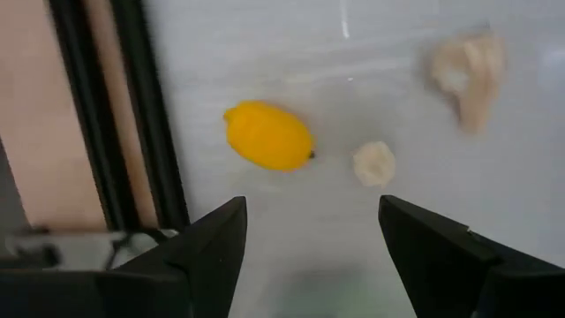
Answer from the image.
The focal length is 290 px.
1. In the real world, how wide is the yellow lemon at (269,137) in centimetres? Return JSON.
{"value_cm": 4}
